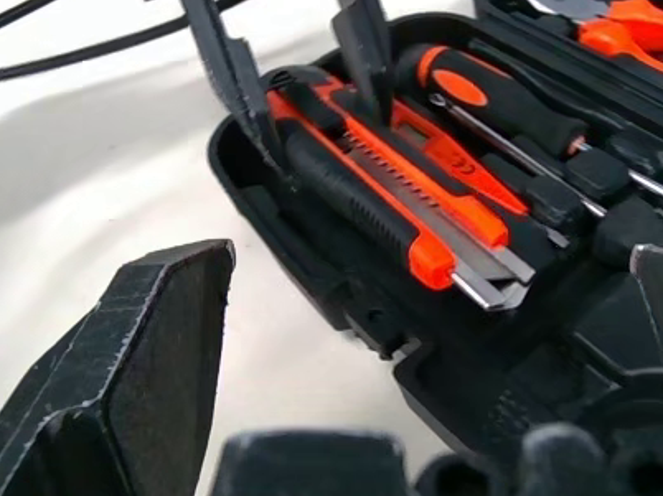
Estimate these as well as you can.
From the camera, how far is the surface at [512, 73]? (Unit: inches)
10.5
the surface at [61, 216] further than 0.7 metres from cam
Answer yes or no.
no
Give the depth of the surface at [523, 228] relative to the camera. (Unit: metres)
0.214
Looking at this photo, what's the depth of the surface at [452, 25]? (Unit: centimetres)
28.5
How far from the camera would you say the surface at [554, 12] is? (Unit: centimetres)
28.0
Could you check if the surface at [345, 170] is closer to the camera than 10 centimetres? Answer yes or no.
no
